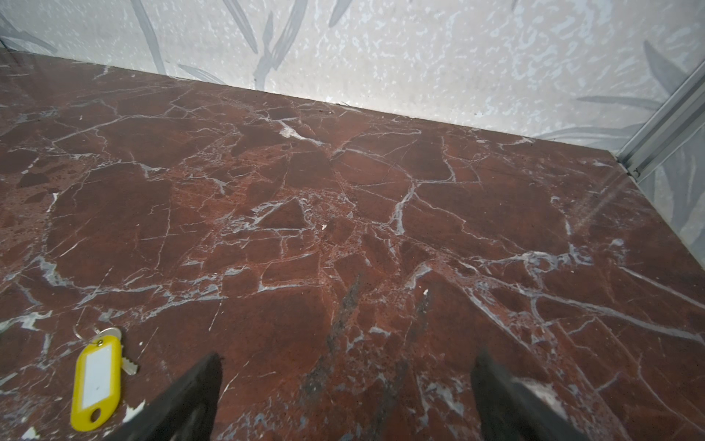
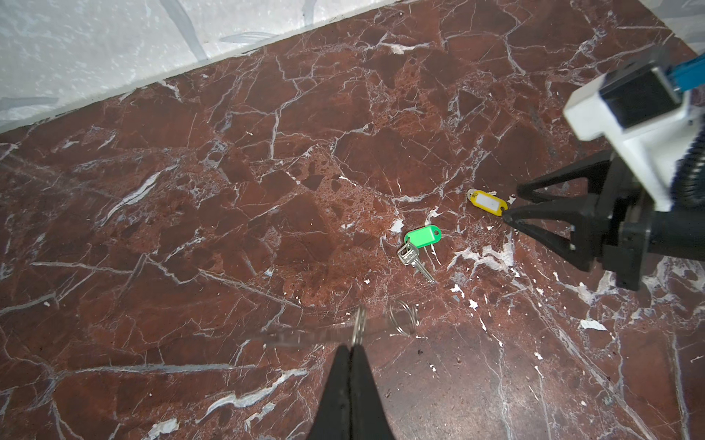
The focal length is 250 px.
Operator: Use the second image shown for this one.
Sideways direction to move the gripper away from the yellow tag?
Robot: Left
